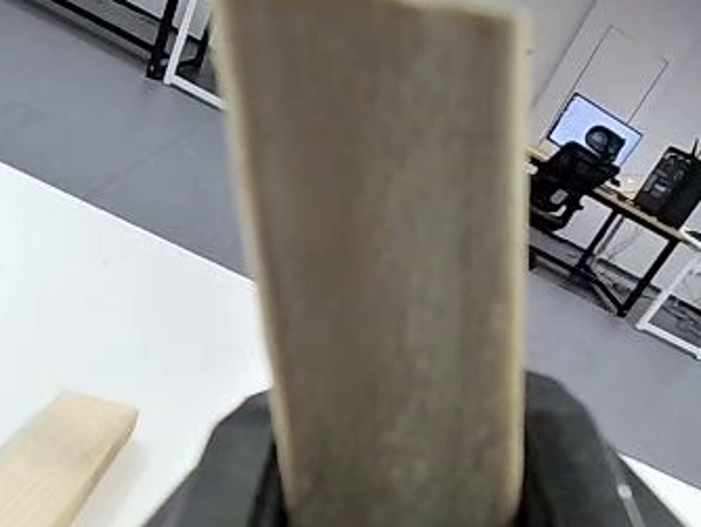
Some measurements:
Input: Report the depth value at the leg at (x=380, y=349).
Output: ~6 centimetres
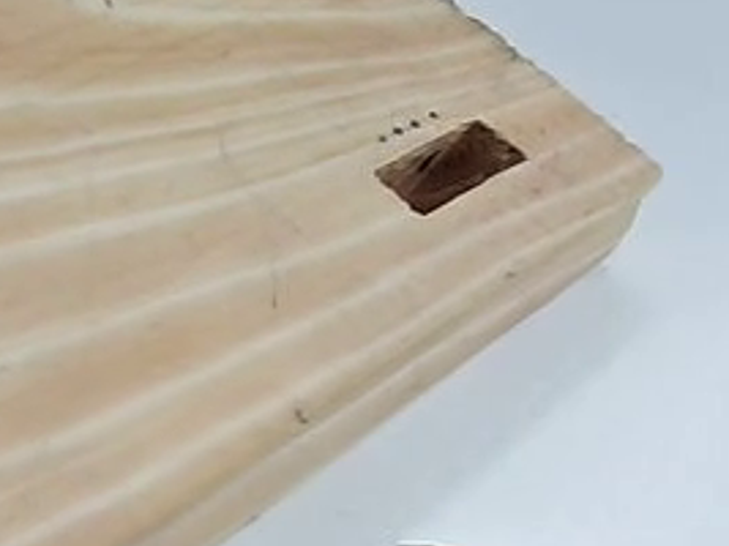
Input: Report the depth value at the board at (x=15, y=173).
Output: ~15 centimetres
